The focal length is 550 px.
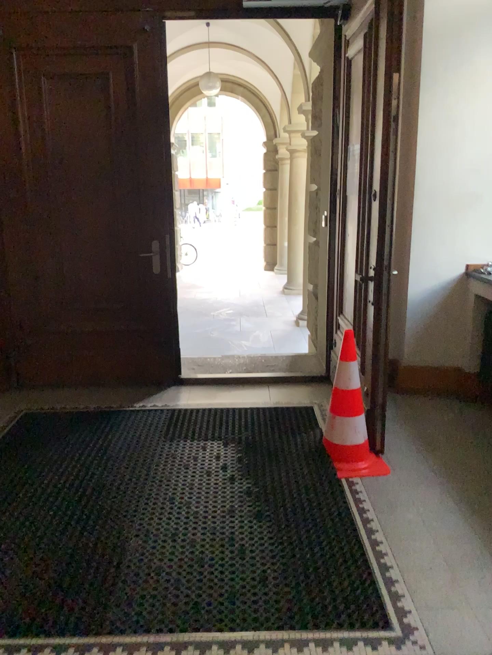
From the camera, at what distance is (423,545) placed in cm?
229

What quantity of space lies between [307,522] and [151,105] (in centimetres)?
289

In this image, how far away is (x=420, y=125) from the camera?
3.62 meters

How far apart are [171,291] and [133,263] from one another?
0.38 metres

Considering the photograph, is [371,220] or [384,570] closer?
[384,570]

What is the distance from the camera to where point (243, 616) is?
1942 millimetres

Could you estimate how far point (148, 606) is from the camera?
1.99 metres

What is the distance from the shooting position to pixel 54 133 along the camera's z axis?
3.84m

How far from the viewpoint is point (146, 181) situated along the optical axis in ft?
12.8

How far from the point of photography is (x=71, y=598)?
203 cm

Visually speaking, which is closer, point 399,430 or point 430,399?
point 399,430

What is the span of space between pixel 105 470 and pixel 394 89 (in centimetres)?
244

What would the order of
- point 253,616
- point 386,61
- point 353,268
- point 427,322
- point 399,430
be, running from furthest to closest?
point 427,322, point 399,430, point 353,268, point 386,61, point 253,616

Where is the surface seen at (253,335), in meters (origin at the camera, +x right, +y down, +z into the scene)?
(0.08, 0.13, 4.87)

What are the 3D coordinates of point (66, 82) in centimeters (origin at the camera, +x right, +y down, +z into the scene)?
(-123, -165, 377)

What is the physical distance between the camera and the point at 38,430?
346cm

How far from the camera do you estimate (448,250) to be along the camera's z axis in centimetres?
377

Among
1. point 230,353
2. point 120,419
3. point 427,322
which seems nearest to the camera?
point 120,419

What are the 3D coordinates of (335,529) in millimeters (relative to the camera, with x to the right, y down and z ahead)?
(400, 925, 2410)

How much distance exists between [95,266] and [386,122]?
92.6 inches

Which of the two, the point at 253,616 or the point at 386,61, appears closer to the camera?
the point at 253,616

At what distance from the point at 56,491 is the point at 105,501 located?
0.28 metres

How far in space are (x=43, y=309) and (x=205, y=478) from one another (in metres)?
2.02
